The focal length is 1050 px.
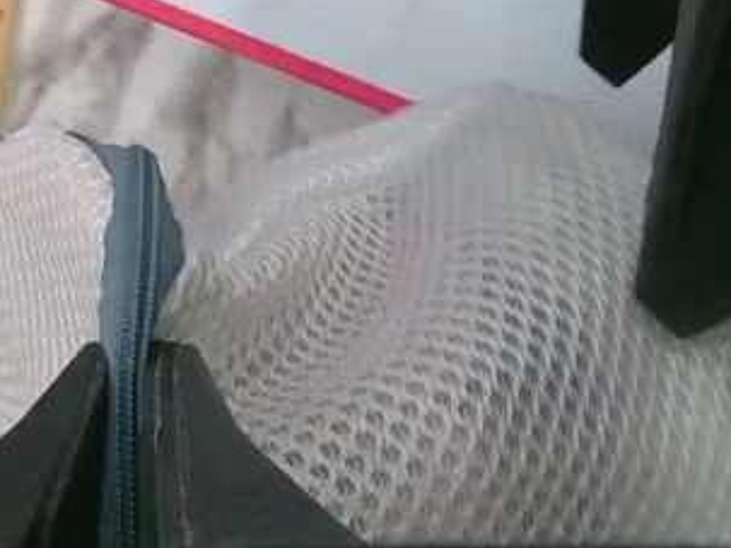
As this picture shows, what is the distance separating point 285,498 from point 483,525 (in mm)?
69

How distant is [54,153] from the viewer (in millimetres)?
169

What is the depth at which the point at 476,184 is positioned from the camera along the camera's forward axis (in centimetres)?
19.1

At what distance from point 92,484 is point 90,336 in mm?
59

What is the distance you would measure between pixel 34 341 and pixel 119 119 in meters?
0.349

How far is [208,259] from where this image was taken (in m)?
0.155

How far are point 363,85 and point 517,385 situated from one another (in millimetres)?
183

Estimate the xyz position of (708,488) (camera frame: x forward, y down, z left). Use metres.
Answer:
(0.175, 0.033, -0.052)

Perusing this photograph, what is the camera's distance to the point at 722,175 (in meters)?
0.158

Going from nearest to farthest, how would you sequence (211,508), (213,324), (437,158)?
(211,508), (213,324), (437,158)

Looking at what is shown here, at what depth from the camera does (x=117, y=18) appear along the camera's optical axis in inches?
20.42

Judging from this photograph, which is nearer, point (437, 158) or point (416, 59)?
point (437, 158)

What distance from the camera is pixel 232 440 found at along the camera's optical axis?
0.344ft

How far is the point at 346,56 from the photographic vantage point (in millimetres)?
327

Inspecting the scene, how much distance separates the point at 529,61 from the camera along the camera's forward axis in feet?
1.112

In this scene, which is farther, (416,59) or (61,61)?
(61,61)

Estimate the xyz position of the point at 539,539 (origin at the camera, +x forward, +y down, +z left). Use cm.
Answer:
(15.8, 3.8, -2.4)

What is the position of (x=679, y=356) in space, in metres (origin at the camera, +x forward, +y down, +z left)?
(0.177, 0.013, -0.048)

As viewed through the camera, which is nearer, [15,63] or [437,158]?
[437,158]

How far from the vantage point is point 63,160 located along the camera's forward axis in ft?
0.547

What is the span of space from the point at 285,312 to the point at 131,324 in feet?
0.117

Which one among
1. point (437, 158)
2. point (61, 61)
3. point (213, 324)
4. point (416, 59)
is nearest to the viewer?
point (213, 324)
